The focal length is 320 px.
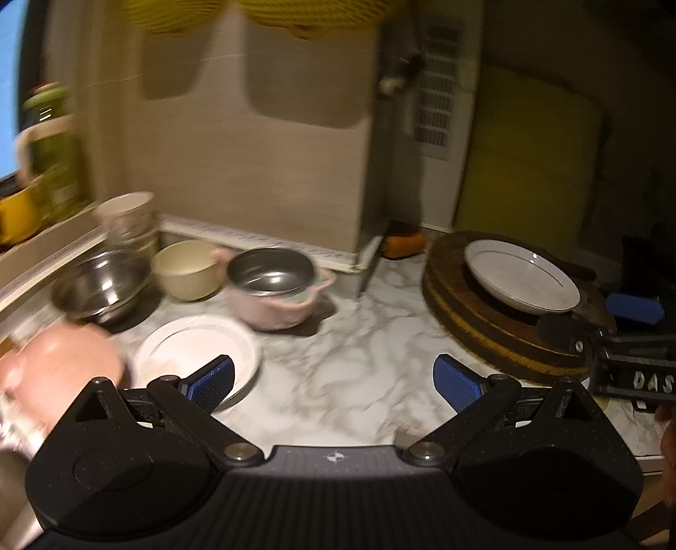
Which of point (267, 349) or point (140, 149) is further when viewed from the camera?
point (140, 149)

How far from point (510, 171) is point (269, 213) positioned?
0.520 metres

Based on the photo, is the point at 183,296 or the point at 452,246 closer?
the point at 183,296

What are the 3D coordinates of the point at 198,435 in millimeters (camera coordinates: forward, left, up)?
(63, 32, -36)

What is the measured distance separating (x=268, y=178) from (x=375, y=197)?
18.4 centimetres

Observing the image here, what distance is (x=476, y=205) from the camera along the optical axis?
64.7 centimetres

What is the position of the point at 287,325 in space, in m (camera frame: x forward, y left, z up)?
(0.399, 0.061, -0.055)

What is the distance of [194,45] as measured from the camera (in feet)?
1.180

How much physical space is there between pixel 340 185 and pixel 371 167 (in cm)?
5.7

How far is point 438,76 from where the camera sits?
0.491m

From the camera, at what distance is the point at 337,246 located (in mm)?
467

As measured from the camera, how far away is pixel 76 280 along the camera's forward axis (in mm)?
401

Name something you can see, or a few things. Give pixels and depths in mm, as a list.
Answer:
- pink two-handled pot (275, 305): 362 mm
- round dark wooden board (472, 313): 387 mm

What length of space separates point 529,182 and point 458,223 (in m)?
0.198

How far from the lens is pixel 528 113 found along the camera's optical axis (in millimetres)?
517

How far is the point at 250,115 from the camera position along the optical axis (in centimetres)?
40.1

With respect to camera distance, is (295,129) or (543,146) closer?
(295,129)

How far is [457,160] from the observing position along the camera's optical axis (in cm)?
56.4
